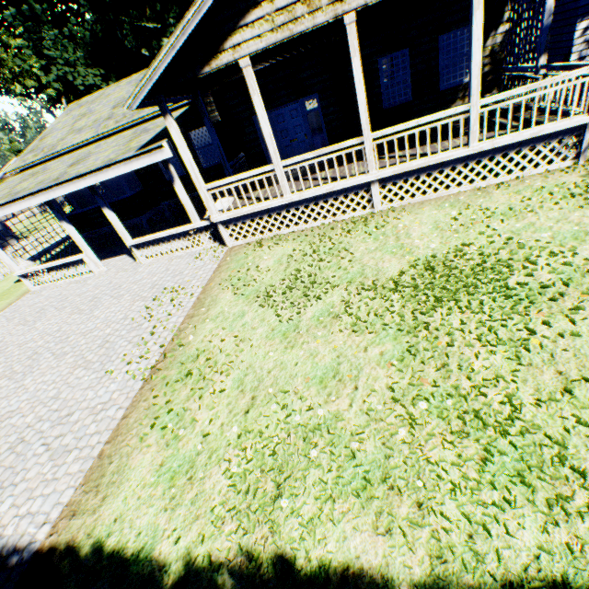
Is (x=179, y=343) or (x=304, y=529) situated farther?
(x=179, y=343)

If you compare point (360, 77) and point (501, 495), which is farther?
point (360, 77)

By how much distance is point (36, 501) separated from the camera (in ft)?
14.0

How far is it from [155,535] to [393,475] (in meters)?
2.81

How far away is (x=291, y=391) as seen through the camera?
14.6ft

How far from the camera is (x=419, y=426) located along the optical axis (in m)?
3.49

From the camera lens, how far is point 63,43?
2755cm

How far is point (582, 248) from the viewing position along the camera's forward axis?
5023 millimetres

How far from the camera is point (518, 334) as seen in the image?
13.4 ft

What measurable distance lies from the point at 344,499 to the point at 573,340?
3499 mm

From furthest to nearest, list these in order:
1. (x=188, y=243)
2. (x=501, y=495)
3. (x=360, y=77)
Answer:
1. (x=188, y=243)
2. (x=360, y=77)
3. (x=501, y=495)

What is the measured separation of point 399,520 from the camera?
2.85 metres

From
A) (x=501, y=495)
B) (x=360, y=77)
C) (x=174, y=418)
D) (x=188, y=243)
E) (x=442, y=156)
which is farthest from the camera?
(x=188, y=243)

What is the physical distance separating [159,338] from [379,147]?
9.77 meters

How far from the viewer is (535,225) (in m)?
5.95

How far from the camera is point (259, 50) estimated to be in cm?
683

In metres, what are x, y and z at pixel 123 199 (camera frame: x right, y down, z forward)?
(-7.92, -4.42, 13.66)

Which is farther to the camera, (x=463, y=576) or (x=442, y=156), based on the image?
(x=442, y=156)

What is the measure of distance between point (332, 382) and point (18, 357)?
9.05m

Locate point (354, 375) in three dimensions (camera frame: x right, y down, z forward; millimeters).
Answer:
(888, 1200, 4340)

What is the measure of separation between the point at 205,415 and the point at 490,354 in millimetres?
4189

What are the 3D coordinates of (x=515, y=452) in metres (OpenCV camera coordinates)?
(2.26, 1.61, 3.01)

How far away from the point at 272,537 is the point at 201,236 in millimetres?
9303
